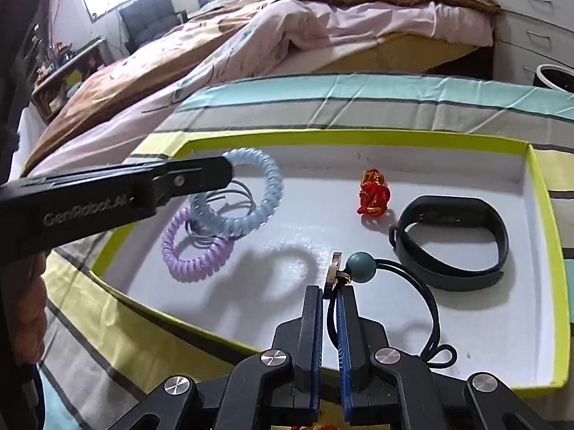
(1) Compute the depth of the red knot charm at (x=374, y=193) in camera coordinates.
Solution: I'd say 185 mm.
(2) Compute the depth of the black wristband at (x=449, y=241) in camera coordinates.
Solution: I'd say 171 mm.
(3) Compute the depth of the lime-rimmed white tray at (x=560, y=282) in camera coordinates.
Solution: I'd say 109 mm.
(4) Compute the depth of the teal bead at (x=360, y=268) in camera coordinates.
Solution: I'd say 127 mm.
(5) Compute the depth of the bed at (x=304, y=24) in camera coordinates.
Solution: I'd say 696 mm.
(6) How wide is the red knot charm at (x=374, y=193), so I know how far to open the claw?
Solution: I'd put it at 20 mm.
